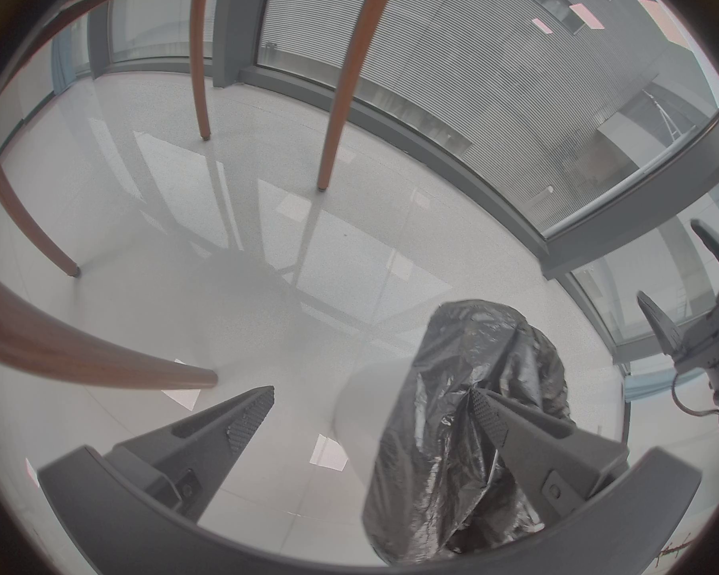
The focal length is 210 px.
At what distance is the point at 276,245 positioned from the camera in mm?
356

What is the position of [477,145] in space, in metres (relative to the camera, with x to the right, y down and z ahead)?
(0.405, -0.495, 0.567)

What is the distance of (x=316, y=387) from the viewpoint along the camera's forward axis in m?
0.298

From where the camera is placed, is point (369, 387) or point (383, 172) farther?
point (383, 172)

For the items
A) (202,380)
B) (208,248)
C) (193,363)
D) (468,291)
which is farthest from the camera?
(468,291)

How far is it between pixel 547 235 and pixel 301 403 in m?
1.089

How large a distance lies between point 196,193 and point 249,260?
200 millimetres

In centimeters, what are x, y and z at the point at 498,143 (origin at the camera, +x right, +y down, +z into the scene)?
(46.7, -48.9, 52.7)

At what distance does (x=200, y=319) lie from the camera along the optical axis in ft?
0.887

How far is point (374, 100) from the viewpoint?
1.846 ft

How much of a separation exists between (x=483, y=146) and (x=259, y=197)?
0.724 m

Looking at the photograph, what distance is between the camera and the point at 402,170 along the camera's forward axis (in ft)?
1.872

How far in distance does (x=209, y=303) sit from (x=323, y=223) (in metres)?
0.257

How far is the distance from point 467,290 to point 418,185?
13.31 inches

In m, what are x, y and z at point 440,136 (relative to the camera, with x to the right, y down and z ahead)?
(0.278, -0.531, 0.596)

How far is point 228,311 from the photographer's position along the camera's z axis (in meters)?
0.291

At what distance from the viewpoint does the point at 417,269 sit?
1.466 ft

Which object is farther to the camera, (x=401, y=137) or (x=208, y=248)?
(x=401, y=137)

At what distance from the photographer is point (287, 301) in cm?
33.0

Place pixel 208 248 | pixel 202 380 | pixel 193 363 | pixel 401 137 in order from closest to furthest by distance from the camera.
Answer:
1. pixel 202 380
2. pixel 193 363
3. pixel 208 248
4. pixel 401 137

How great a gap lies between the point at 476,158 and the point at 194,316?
910mm

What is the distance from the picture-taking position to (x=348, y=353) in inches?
13.16

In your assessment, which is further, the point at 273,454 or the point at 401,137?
the point at 401,137
